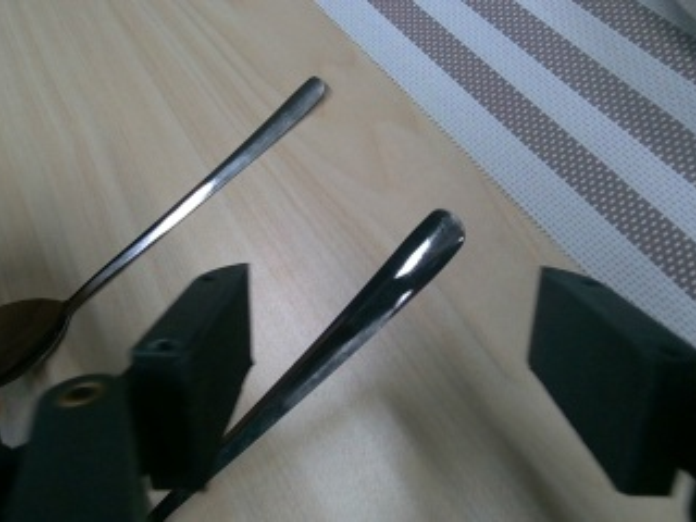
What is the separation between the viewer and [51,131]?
0.736ft

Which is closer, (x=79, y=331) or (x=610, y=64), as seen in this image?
(x=610, y=64)

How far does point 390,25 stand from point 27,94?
191mm

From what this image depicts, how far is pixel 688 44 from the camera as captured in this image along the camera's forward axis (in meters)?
0.139

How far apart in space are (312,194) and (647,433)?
125 mm

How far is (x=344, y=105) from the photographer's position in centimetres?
17.3

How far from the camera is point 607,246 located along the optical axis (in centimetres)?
13.1

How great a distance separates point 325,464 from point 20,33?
27.8cm

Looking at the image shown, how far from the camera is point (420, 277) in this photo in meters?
0.095

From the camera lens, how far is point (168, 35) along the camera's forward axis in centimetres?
21.6

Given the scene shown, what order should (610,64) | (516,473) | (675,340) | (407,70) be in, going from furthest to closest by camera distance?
(407,70) → (610,64) → (516,473) → (675,340)

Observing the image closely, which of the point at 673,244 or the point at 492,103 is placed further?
the point at 492,103

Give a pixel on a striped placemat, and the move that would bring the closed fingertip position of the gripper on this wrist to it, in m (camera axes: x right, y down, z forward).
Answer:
(590,164), offset (0.063, -0.035, 0.027)

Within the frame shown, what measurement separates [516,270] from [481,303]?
14mm

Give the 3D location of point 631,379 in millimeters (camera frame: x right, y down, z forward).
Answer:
(41, 17, 68)

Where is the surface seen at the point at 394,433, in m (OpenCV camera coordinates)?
(0.013, 0.050, 0.137)

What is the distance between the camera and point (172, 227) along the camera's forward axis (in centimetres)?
18.4

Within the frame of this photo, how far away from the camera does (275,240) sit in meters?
0.168
